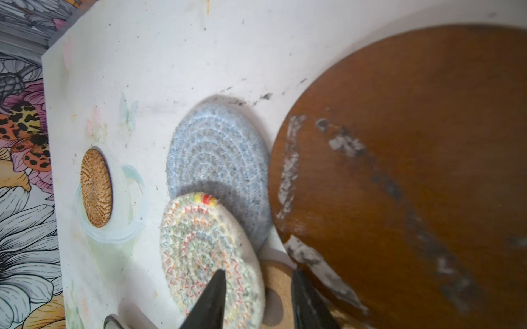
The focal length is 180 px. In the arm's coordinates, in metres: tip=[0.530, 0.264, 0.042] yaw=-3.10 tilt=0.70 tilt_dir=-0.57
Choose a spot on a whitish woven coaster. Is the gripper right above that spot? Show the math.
Whitish woven coaster: at (205, 257)
Where the gripper would land: (272, 263)
Offset right in the picture ≈ -0.051 m
Offset up in the picture ≈ -0.008 m (measured in the arm's xy plane; from this camera angle, the point appears above the landing spot)
Picture right, in the arm's axes = (cos(yaw), sin(yaw)) = (cos(-3.10), sin(-3.10)) = (-0.999, -0.042)
Picture up, in the arm's axes = (-sin(yaw), cos(yaw)) = (0.042, -0.999)
Move = offset right × picture right + offset up × picture up = -0.051 × (-0.999, -0.042) + (-0.008) × (0.042, -0.999) = (0.051, 0.010) m
Target = tip + move = (0.530, 0.264) + (0.051, 0.010) = (0.581, 0.274) m
Distance to move = √(0.051² + 0.010²) = 0.052 m
Lined up (within 0.02 m)? 0.052 ≥ 0.02, so no
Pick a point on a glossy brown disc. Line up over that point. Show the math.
Glossy brown disc: at (413, 170)
Where the gripper would land: (272, 263)
Offset right in the picture ≈ 0.060 m
Offset up in the picture ≈ 0.055 m
Picture right, in the arm's axes = (cos(yaw), sin(yaw)) = (cos(-3.10), sin(-3.10)) = (-0.999, -0.042)
Picture up, in the arm's axes = (-sin(yaw), cos(yaw)) = (0.042, -0.999)
Move = offset right × picture right + offset up × picture up = 0.060 × (-0.999, -0.042) + 0.055 × (0.042, -0.999) = (-0.058, -0.057) m
Target = tip + move = (0.530, 0.264) + (-0.058, -0.057) = (0.472, 0.207) m
Distance to move = √((-0.058)² + (-0.057)²) = 0.081 m
Lined up before the move (within 0.02 m)? 0.081 ≥ 0.02, so no
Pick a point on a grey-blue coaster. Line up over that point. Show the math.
Grey-blue coaster: at (217, 159)
Where the gripper would land: (272, 263)
Offset right in the picture ≈ -0.046 m
Offset up in the picture ≈ 0.057 m
Picture right, in the arm's axes = (cos(yaw), sin(yaw)) = (cos(-3.10), sin(-3.10)) = (-0.999, -0.042)
Picture up, in the arm's axes = (-sin(yaw), cos(yaw)) = (0.042, -0.999)
Move = offset right × picture right + offset up × picture up = -0.046 × (-0.999, -0.042) + 0.057 × (0.042, -0.999) = (0.048, -0.055) m
Target = tip + move = (0.530, 0.264) + (0.048, -0.055) = (0.578, 0.209) m
Distance to move = √(0.048² + (-0.055)²) = 0.073 m
Lined up before the move (within 0.02 m)? 0.073 ≥ 0.02, so no
